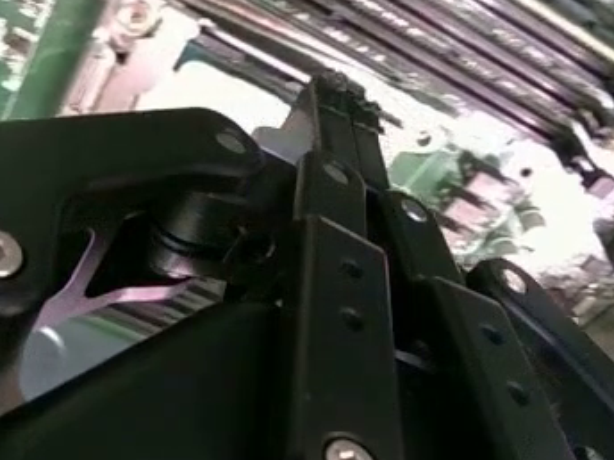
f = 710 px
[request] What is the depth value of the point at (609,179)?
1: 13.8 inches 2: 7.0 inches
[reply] 2
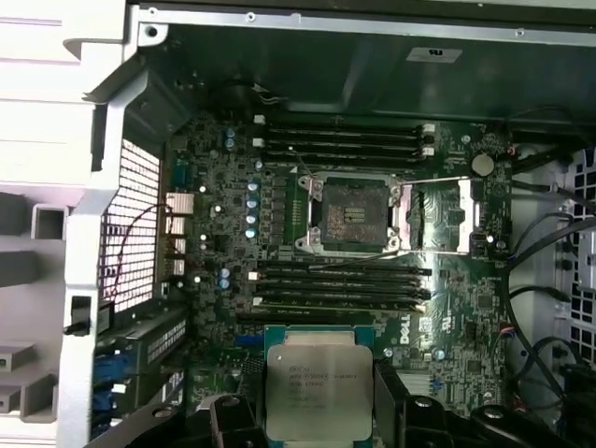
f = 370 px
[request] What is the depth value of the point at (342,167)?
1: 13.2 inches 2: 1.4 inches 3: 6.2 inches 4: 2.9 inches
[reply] 1
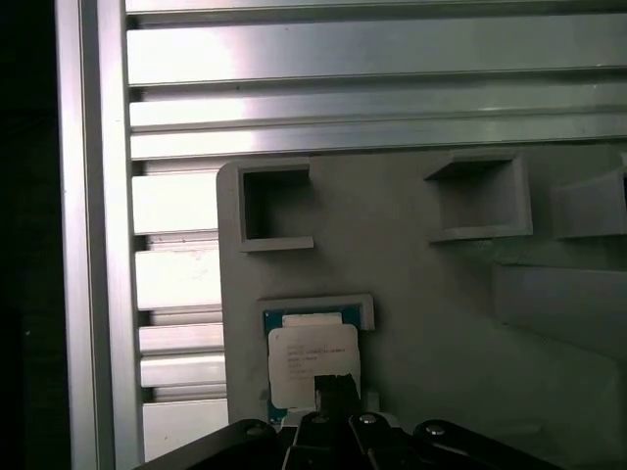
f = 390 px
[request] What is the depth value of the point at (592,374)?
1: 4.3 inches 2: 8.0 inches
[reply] 2
